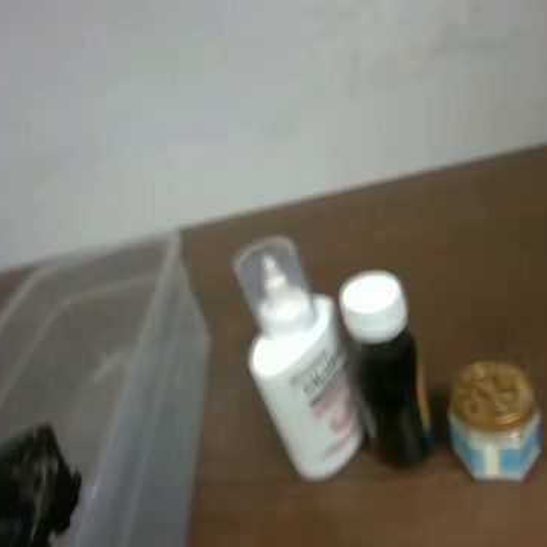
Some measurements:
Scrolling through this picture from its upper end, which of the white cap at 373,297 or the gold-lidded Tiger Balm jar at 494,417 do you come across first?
the white cap

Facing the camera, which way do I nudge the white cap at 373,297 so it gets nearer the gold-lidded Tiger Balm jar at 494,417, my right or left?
left

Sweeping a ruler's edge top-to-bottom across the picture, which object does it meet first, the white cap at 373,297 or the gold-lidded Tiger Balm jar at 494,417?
the white cap

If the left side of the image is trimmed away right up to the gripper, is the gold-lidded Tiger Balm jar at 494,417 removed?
no

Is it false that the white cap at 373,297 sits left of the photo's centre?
yes

